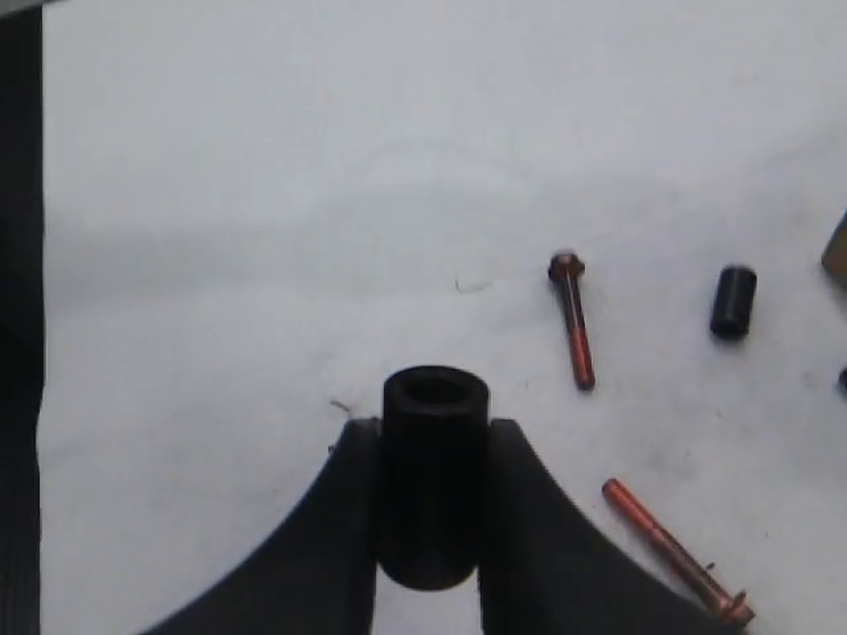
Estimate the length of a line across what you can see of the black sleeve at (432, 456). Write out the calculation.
Real size ≈ 3.8 cm
Endpoints: (424, 590), (439, 365)
Apparent size = √((439 − 424)² + (590 − 365)²) = 225 px
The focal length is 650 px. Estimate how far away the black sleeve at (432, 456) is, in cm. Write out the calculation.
Depth = focal length × real size / apparent size = 650 × 3.8 / 225 = 11.0 cm
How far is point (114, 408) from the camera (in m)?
0.350
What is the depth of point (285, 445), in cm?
32.8
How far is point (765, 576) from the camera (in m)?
0.272
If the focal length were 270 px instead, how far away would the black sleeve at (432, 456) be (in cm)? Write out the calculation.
Depth = focal length × real size / apparent size = 270 × 3.8 / 225 = 4.6 cm
